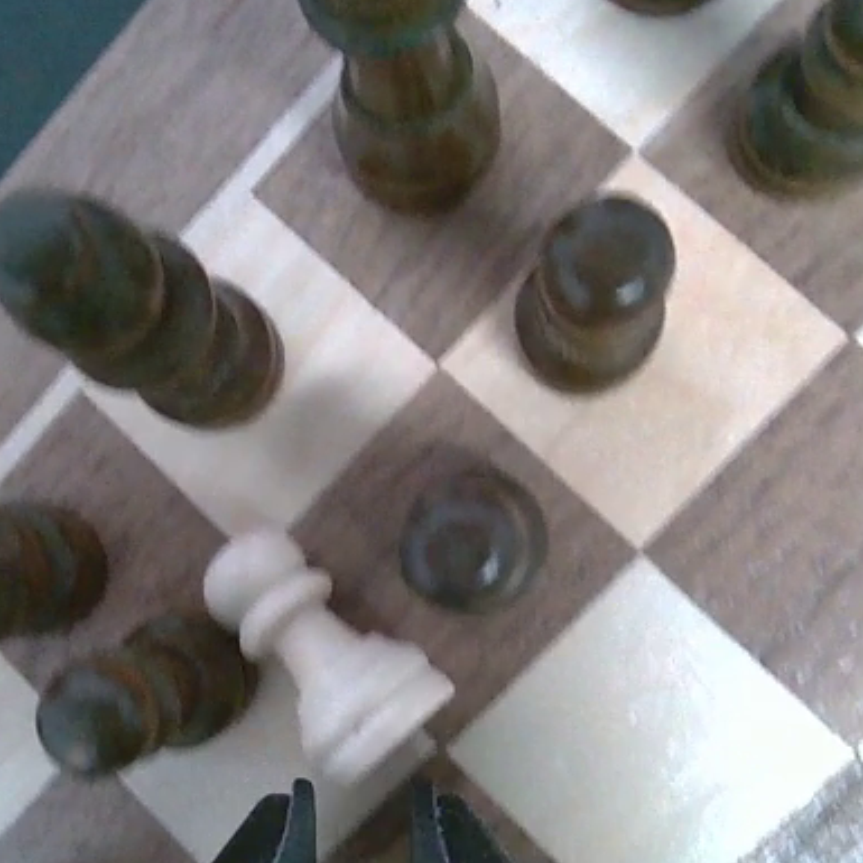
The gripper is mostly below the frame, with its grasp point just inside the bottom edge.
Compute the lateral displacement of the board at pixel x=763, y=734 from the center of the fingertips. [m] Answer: right: 0.042 metres
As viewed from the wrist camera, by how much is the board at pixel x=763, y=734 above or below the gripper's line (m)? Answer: up: 0.013 metres
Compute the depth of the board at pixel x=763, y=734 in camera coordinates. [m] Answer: 0.092 metres
